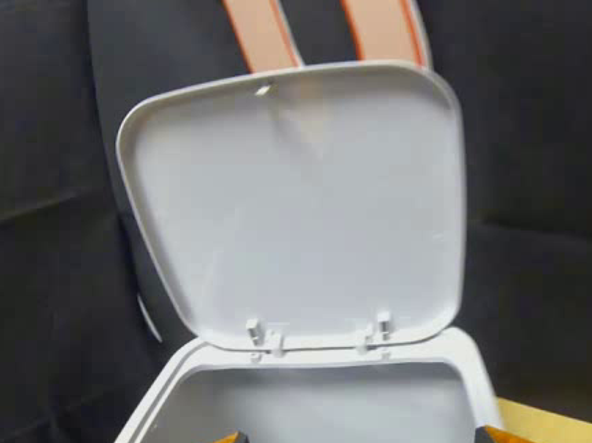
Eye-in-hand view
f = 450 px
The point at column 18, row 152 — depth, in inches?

24.5 in

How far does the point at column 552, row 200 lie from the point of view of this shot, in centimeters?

33.6 cm

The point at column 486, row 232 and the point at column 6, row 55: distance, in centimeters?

76.6 cm

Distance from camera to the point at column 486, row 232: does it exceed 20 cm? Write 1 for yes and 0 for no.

1

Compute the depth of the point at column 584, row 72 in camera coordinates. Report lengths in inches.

10.5 in

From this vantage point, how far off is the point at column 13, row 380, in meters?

0.668 m

